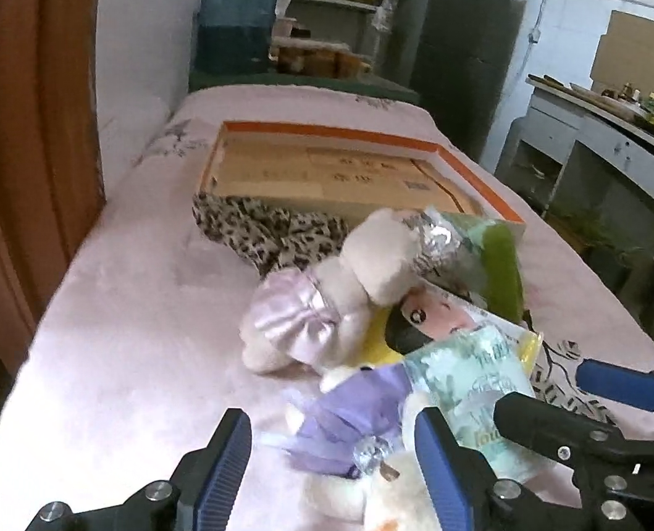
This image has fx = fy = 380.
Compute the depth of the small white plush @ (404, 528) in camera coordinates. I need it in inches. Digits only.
4.1

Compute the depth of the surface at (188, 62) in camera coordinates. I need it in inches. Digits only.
38.4

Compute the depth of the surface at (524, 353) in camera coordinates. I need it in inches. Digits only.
6.7

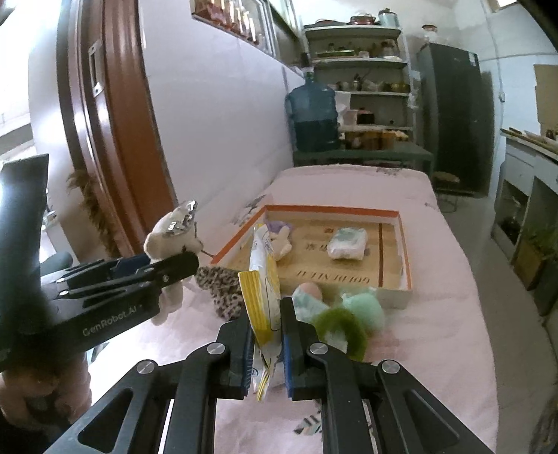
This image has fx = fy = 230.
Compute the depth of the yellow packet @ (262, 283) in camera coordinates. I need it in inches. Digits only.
4.1

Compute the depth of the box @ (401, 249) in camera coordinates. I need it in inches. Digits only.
13.6

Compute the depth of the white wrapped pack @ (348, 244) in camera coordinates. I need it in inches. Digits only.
13.5

